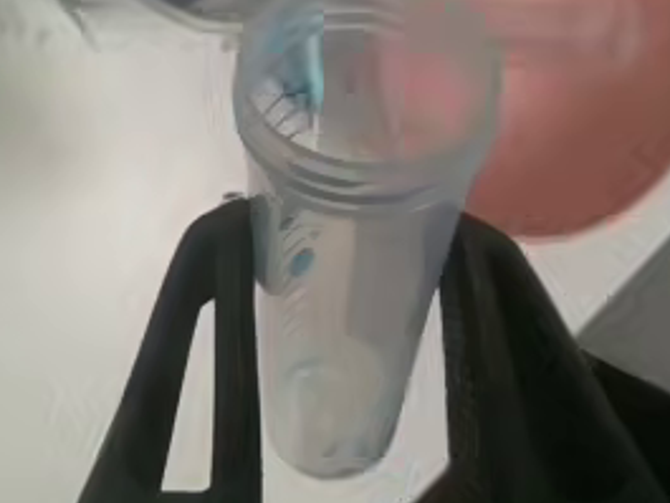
> How distant is the spot at pixel (554, 415) from the spot at pixel (54, 307) (mm)? Roughly is fine. Tell me briefly.
Around 249 millimetres, point to point.
> What's the camera's distance to the spot at pixel (554, 415) (mm)? Roughly is fine. Answer in a sentence.
The camera is 89 millimetres from the spot at pixel (554, 415).
> Are the camera and the spot at pixel (572, 203) less than 600 millimetres apart? Write 1 for yes and 0 for no.
1
> distance camera the spot at pixel (603, 433)
Give it in mm. Roughly is fine. Tell me briefly.
Estimated at 87 millimetres.
> Camera-to-spot at pixel (44, 403) range (mm)? Roughly is fine. Answer in a sentence.
It's roughly 309 millimetres from the lens.
